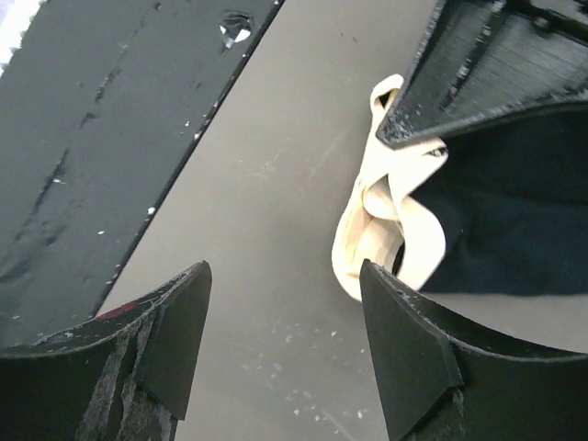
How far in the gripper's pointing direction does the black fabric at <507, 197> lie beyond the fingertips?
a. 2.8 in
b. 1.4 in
a
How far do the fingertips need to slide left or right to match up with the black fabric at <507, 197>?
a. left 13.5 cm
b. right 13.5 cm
b
